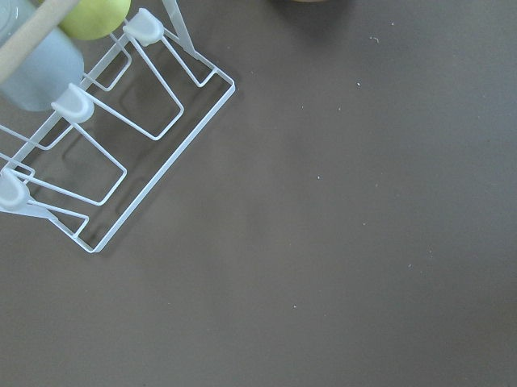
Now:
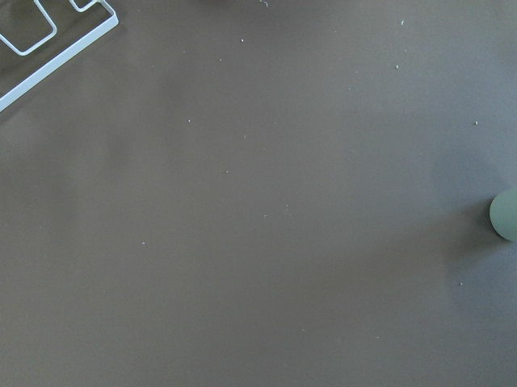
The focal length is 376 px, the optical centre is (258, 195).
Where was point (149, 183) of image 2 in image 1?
[290, 246]
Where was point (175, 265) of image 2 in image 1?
[328, 325]
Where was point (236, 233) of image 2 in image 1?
[383, 286]
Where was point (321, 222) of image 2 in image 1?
[469, 264]
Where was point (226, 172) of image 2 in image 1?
[363, 224]
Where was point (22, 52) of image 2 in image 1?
[156, 137]
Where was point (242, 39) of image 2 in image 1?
[358, 83]
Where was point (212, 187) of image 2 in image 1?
[351, 242]
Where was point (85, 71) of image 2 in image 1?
[212, 143]
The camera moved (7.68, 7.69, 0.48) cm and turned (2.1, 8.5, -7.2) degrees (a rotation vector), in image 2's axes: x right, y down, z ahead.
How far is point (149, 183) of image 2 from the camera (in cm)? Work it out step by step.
Match in image 1: (290, 246)
Lens distortion: small
Without the rotation = (290, 246) rotated by (-2.1, -8.5, 7.2) degrees = (227, 260)
Disparity in x = 227 - 149 = 78 px
Pixels from centre = 227 - 258 = -31 px
Depth = (focal length * move right - pixels from centre * move ahead) / disparity = (376 * 7.68 - (-31) * 0.48) / 78 = (2887.68 - (-14.88)) / 78 = 2902.56 / 78 = 37.2 cm
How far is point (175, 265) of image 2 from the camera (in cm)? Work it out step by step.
Match in image 1: (328, 325)
Lens distortion: small
Without the rotation = (328, 325) rotated by (-2.1, -8.5, 7.2) degrees = (255, 343)
Disparity in x = 255 - 175 = 80 px
Pixels from centre = 255 - 258 = -3 px
Depth = (focal length * move right - pixels from centre * move ahead) / disparity = (376 * 7.68 - (-3) * 0.48) / 80 = (2887.68 - (-1.44)) / 80 = 2889.12 / 80 = 36.1 cm
